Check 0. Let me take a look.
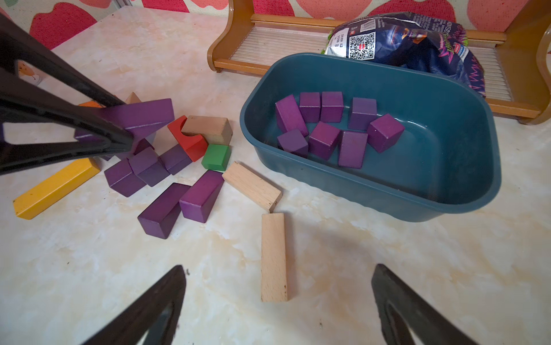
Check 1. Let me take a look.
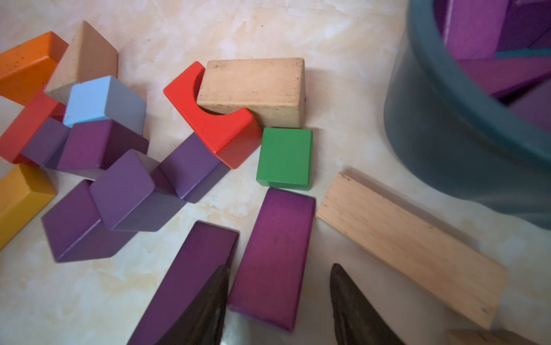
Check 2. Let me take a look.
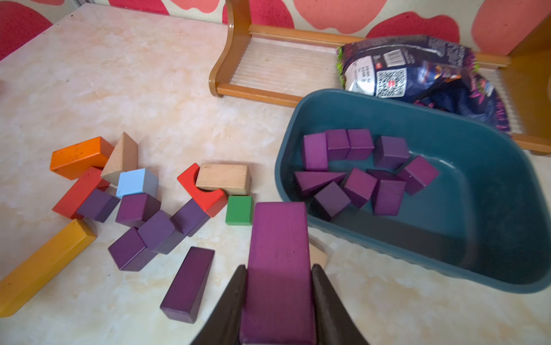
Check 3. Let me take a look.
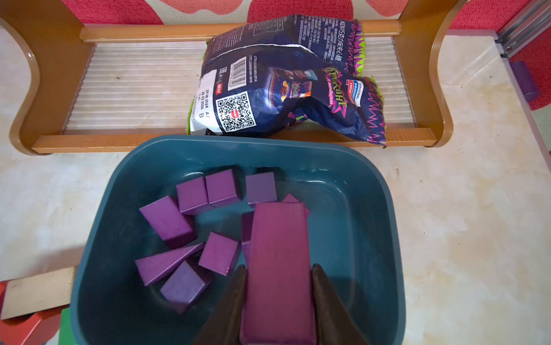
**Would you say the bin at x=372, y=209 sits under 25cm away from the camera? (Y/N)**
Y.

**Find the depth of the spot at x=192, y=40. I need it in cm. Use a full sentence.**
The distance from the camera to the spot at x=192, y=40 comes out to 29.9cm.

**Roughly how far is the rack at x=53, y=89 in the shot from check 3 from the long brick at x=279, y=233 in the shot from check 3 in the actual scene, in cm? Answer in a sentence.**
Taking depth into account, the rack at x=53, y=89 in the shot from check 3 and the long brick at x=279, y=233 in the shot from check 3 are 34.4cm apart.

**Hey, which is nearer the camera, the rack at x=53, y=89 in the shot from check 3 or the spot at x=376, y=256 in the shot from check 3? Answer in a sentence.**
Of the two, the rack at x=53, y=89 in the shot from check 3 and the spot at x=376, y=256 in the shot from check 3, the one nearest the camera is the spot at x=376, y=256 in the shot from check 3.

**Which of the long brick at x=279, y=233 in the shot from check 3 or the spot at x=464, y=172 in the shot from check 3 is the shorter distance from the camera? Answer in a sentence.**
Between the spot at x=464, y=172 in the shot from check 3 and the long brick at x=279, y=233 in the shot from check 3, the nearer to the camera turns out to be the long brick at x=279, y=233 in the shot from check 3.

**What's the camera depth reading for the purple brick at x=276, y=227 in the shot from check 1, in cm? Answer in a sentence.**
The depth of the purple brick at x=276, y=227 in the shot from check 1 is 10.1cm.

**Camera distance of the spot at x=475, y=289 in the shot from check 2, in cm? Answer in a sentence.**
The estimated depth of the spot at x=475, y=289 in the shot from check 2 from the camera is 20.1cm.

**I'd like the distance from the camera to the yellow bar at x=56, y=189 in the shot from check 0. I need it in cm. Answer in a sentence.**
The distance between the lens and the yellow bar at x=56, y=189 in the shot from check 0 is 25.0cm.

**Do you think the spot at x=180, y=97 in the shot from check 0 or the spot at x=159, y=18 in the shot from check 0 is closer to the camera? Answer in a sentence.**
For the spot at x=180, y=97 in the shot from check 0 versus the spot at x=159, y=18 in the shot from check 0, closer to the camera is the spot at x=180, y=97 in the shot from check 0.

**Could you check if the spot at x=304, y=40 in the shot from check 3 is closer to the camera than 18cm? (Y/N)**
N.

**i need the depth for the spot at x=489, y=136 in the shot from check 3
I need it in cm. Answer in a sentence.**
The estimated depth of the spot at x=489, y=136 in the shot from check 3 from the camera is 25.5cm.

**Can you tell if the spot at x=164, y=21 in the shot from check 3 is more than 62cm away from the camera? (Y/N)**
N.

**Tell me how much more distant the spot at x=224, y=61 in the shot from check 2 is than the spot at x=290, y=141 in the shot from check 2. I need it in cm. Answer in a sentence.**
Depth-wise, the spot at x=224, y=61 in the shot from check 2 exceeds the spot at x=290, y=141 in the shot from check 2 by 10.1cm.

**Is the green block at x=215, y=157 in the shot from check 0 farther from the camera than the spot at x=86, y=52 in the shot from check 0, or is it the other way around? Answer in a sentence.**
Between the green block at x=215, y=157 in the shot from check 0 and the spot at x=86, y=52 in the shot from check 0, the object deeper in the scene is the spot at x=86, y=52 in the shot from check 0.

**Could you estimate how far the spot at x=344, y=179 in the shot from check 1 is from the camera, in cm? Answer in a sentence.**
The distance from the camera to the spot at x=344, y=179 in the shot from check 1 comes out to 9.9cm.

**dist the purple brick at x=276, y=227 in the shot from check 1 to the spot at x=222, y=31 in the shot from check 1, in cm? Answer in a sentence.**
The real-world distance between the purple brick at x=276, y=227 in the shot from check 1 and the spot at x=222, y=31 in the shot from check 1 is approximately 16.2cm.

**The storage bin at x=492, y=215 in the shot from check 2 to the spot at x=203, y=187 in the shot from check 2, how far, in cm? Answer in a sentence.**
The actual distance between the storage bin at x=492, y=215 in the shot from check 2 and the spot at x=203, y=187 in the shot from check 2 is close to 32.6cm.

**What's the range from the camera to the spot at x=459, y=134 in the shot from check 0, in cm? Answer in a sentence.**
Looking through the camera, the spot at x=459, y=134 in the shot from check 0 is about 21.8cm away.

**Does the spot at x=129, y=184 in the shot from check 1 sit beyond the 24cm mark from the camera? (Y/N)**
N.

